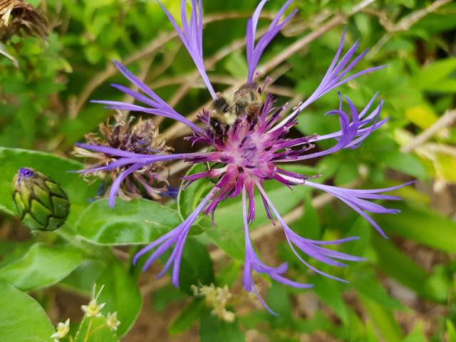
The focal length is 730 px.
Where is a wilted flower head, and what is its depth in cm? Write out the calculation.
Pixel: (130, 144)
Opposite edges: (99, 127), (167, 189)
Apparent span = sqrt((167 - 99)^2 + (189 - 127)^2) = 92 px
True span ≈ 2.3 cm
Depth = focal length * true span / apparent span = 730 * 2.3 / 92 = 18.2 cm
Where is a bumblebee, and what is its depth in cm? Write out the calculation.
Pixel: (234, 108)
Opposite edges: (209, 127), (258, 90)
Apparent span = sqrt((258 - 209)^2 + (127 - 90)^2) = 61 px
True span ≈ 1.4 cm
Depth = focal length * true span / apparent span = 730 * 1.4 / 61 = 16.8 cm
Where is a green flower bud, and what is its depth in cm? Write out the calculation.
Pixel: (39, 200)
Opposite edges: (18, 172), (58, 226)
Apparent span = sqrt((58 - 18)^2 + (226 - 172)^2) = 67 px
True span ≈ 1.6 cm
Depth = focal length * true span / apparent span = 730 * 1.6 / 67 = 17.4 cm
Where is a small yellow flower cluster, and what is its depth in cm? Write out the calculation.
Pixel: (216, 300)
Opposite edges: (194, 285), (234, 318)
Apparent span = sqrt((234 - 194)^2 + (318 - 285)^2) = 52 px
True span ≈ 1.4 cm
Depth = focal length * true span / apparent span = 730 * 1.4 / 52 = 19.7 cm
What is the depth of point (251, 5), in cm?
26.0
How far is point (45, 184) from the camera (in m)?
0.165
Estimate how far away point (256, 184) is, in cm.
17.5
